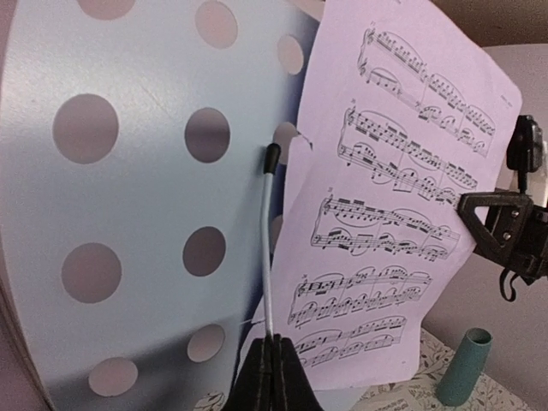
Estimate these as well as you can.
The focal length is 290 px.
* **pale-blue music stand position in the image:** column 128, row 214
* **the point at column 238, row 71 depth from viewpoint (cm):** 10.5
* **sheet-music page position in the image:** column 394, row 197
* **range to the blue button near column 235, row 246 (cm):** Not in this picture.
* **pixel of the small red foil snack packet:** Not in this picture.
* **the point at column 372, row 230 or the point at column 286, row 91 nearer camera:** point at column 286, row 91
